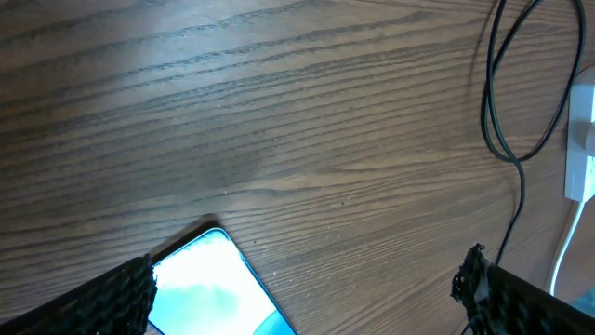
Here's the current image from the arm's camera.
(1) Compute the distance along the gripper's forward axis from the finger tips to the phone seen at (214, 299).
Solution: About 84 mm along the axis.
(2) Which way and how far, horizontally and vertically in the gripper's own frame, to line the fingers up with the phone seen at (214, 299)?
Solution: Move 61 mm left and 110 mm down.
